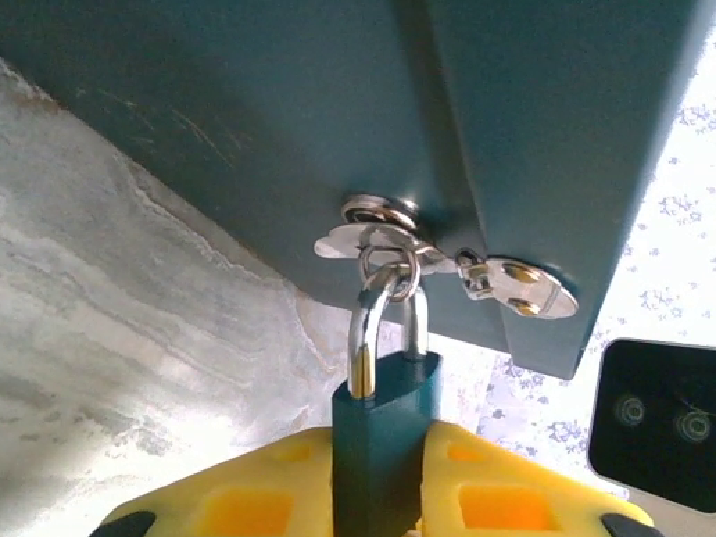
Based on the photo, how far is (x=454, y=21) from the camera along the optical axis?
4.0 cm

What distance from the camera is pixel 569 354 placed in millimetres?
130

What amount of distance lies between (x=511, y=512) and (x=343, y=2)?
0.211 feet

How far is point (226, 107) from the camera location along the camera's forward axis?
0.213 feet

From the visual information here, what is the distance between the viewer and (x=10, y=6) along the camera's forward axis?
0.184 feet

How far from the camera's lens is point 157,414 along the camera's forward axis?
0.110m

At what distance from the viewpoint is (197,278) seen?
11.2cm

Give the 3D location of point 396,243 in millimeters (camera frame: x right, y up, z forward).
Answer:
(6, 4, 83)

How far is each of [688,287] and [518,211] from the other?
2.147ft

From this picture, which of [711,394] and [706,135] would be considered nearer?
[711,394]

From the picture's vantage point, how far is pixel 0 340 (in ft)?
0.250

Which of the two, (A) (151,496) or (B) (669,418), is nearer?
(A) (151,496)

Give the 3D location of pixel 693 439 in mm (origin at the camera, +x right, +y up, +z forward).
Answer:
(88, -45, 141)

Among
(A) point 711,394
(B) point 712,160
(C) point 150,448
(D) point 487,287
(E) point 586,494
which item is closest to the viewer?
(E) point 586,494

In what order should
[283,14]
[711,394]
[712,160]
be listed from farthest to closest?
[712,160] > [711,394] > [283,14]

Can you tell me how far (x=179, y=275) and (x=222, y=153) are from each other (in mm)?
37

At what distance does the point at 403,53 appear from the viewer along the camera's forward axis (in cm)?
4.7

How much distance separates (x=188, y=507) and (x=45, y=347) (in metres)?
0.036

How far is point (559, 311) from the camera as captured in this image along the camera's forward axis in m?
0.090

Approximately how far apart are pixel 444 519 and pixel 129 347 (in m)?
0.064

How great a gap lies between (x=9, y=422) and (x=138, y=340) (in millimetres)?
25

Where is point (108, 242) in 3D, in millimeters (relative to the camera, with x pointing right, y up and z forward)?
(-41, 4, 89)

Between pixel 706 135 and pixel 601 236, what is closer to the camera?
pixel 601 236
